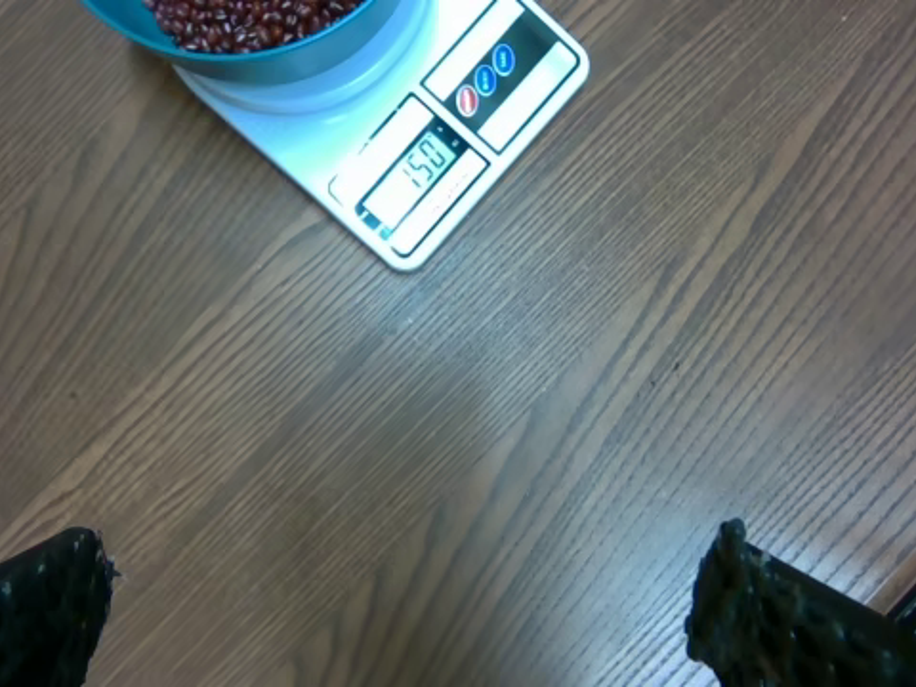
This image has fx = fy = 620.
Which side of the fingers is the scale at 514,86 on, and how far over? Report lengths in mm. A rough figure will do. Reply in plain English.
Seen from the wrist camera, the scale at 514,86 is offset from the fingertips by 54 mm right.
I want to point straight at the scale at 514,86. In my camera view, up or down? Reply in plain English.
To point straight at the scale at 514,86, the robot's hand shifts in its camera picture up.
Quick one: fingertip distance to the bowl at 306,69? Report lengths in mm. A rough figure will do. Reply in plain English.
Measured at the fingertips, my distance to the bowl at 306,69 is 245 mm.
how far is the scale at 514,86 in front of gripper along the direction its pointing
Report lengths in mm. A rough figure will do. Reply in plain English.
To be level with the scale at 514,86, the gripper must still advance 278 mm.
